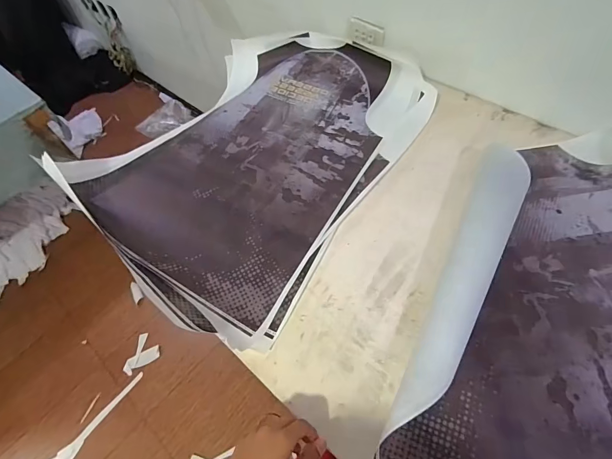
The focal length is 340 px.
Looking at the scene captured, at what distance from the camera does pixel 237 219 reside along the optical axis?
2.227ft

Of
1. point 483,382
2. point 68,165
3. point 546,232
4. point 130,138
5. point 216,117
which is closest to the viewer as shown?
point 483,382

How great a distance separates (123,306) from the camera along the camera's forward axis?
1.380 m

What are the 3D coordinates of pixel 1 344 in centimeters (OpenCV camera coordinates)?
(-121.8, 46.1, 136.8)

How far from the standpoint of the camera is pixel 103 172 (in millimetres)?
780

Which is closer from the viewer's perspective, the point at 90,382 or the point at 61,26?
the point at 90,382

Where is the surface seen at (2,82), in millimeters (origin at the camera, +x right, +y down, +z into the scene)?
(-997, -484, 1122)

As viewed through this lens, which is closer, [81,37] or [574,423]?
[574,423]

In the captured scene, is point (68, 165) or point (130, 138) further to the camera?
point (130, 138)

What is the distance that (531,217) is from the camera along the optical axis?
0.635 m

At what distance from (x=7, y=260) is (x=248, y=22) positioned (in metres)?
1.410

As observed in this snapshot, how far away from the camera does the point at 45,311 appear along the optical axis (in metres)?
1.454

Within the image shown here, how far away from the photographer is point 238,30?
1.345 m

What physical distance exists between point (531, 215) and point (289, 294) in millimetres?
474

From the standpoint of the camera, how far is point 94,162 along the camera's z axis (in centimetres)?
78.4

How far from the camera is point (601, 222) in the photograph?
24.32 inches

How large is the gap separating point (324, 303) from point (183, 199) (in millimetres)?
371

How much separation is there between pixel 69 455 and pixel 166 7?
5.512 feet

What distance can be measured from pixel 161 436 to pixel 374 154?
3.789 feet

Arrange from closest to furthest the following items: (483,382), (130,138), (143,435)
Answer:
(483,382) < (143,435) < (130,138)

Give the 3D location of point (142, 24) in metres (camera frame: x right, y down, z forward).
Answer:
(-0.826, -1.034, 1.721)

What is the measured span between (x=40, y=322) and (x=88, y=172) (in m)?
1.058

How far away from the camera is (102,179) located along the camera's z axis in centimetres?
77.6
